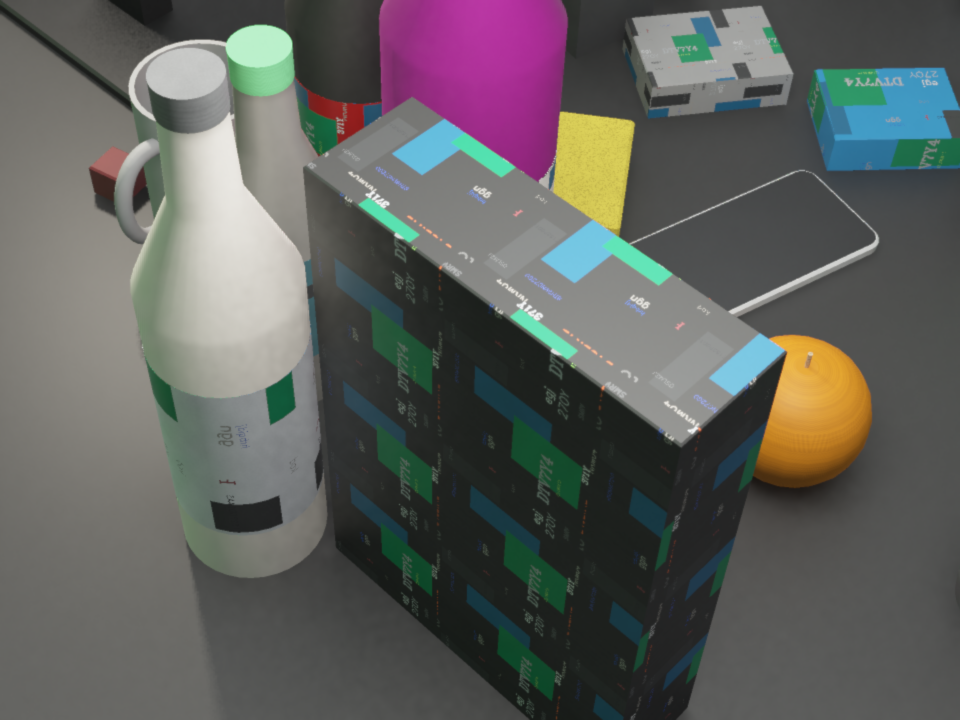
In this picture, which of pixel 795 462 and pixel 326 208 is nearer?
pixel 326 208

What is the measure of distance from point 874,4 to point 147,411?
1.985ft

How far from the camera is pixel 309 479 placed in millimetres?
755

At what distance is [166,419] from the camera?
0.705 metres

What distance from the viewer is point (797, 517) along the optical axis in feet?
2.694

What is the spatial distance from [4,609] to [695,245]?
0.451 meters

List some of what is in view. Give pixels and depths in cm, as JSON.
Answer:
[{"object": "box", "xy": [706, 62], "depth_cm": 101.7}]

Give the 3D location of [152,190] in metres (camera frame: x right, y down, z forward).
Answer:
(-0.194, -0.101, 0.909)

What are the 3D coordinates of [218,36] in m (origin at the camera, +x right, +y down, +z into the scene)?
(-0.179, -0.222, 1.049)

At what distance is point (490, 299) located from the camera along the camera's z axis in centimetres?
54.9

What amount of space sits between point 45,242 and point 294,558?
28.4 centimetres

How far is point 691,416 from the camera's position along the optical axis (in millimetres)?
518

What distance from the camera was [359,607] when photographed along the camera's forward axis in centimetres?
77.9

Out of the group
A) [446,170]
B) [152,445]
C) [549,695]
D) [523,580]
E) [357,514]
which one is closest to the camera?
[446,170]

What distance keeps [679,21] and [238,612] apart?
1.695ft

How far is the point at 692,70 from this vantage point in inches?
39.80

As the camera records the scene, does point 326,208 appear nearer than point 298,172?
Yes

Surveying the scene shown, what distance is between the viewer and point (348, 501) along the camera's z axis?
751 millimetres
